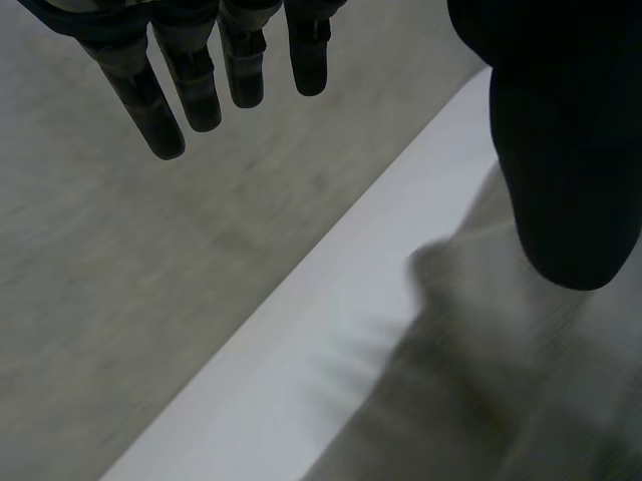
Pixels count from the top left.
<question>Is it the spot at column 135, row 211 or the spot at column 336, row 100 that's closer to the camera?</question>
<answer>It looks like the spot at column 135, row 211 is nearer.</answer>
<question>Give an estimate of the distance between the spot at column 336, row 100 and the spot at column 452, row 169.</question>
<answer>Best guess: 29.4cm.</answer>
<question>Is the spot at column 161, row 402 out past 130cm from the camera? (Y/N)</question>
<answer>N</answer>
